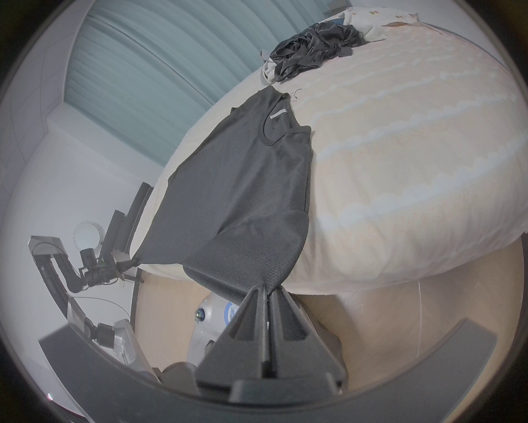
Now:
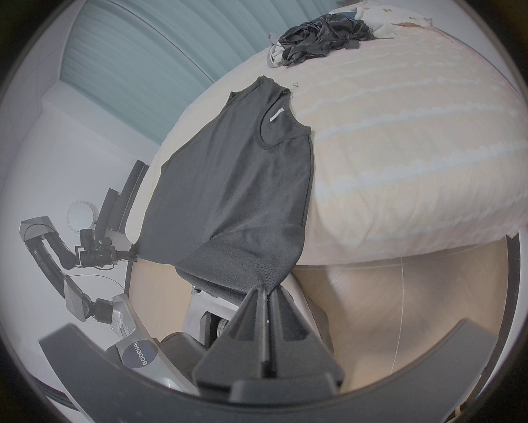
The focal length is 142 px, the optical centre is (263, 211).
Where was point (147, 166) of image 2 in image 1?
[152, 187]
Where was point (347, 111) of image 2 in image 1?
[350, 123]
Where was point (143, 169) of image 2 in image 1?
[148, 190]
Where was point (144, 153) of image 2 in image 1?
[149, 175]
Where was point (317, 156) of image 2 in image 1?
[320, 179]
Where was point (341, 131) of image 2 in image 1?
[346, 147]
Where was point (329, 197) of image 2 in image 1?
[337, 230]
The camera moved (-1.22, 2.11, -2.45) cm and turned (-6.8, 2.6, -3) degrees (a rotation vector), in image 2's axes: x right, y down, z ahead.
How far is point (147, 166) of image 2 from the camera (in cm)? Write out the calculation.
Same point in image 1: (152, 187)
Lens distortion: too large to triangulate
Estimated depth ≈ 189.5 cm
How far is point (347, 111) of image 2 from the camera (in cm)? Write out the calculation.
Same point in image 1: (350, 123)
Lens distortion: too large to triangulate
Estimated depth ≈ 15.6 cm
